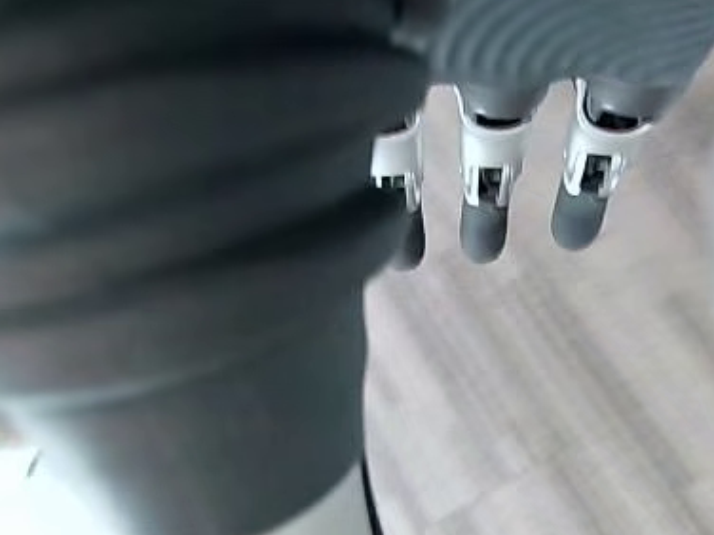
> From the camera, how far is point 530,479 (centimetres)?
68.9 centimeters from the camera.
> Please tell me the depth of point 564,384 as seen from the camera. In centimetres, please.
The camera is 64.6 centimeters from point 564,384.
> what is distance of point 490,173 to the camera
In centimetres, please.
Close to 16.8 centimeters.
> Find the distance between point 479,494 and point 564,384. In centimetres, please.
My estimate is 21.0 centimeters.
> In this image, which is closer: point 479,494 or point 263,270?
Point 263,270 is closest.
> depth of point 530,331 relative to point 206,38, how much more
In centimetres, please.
Approximately 62.4 centimeters.
